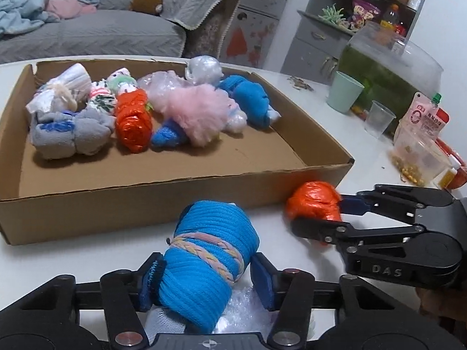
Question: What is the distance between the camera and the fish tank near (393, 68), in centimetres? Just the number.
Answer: 46

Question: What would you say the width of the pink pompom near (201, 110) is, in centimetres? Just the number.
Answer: 6

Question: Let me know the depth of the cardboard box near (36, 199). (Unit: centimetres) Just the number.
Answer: 13

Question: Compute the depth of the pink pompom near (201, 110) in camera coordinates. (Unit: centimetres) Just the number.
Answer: 23

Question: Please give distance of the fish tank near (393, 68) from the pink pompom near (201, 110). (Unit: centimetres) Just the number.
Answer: 54

